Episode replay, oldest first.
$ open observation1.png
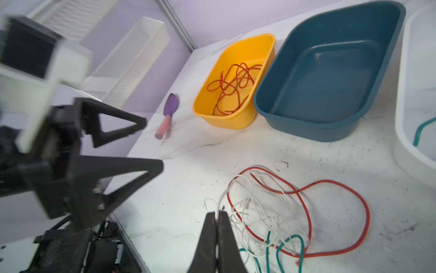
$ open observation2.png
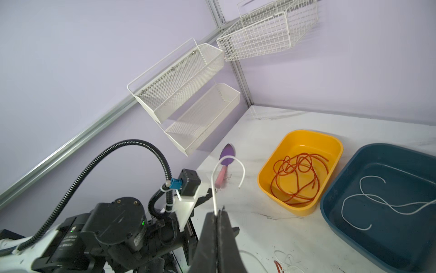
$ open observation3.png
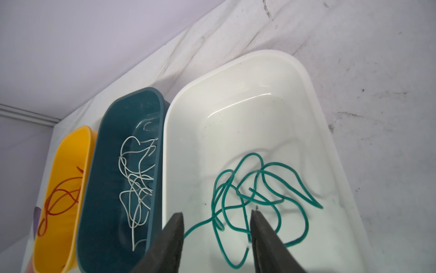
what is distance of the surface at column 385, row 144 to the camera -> 14.0 cm
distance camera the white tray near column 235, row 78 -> 18.2 cm
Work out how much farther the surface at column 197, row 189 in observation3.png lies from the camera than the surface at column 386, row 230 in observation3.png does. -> 8.2 cm
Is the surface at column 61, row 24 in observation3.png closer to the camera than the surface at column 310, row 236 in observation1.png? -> no
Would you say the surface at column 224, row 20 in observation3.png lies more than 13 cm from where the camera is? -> yes
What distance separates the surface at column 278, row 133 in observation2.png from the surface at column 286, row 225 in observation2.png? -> 33.1 cm
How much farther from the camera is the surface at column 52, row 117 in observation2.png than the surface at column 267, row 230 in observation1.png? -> 21.4 cm
